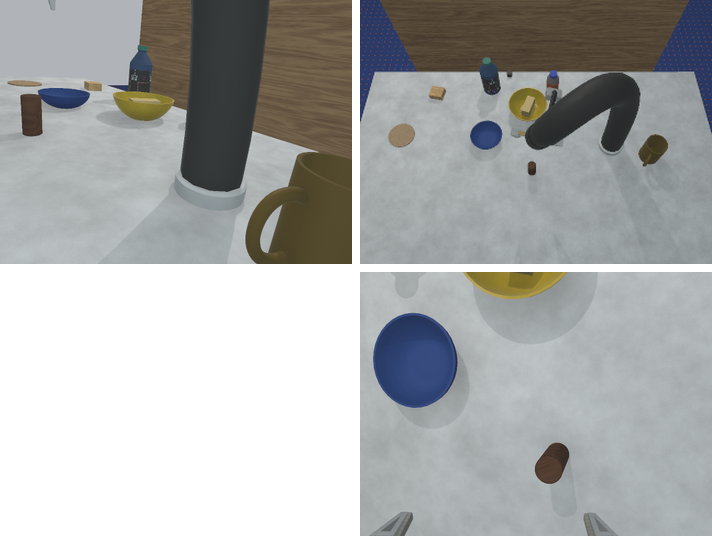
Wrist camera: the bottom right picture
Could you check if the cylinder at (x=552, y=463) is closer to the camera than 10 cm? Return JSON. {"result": false}
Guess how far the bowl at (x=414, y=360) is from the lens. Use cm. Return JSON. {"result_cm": 37.9}
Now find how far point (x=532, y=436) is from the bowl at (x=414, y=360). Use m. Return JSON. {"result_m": 0.193}
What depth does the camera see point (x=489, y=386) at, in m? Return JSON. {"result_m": 0.362}
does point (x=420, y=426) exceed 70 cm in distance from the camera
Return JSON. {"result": false}
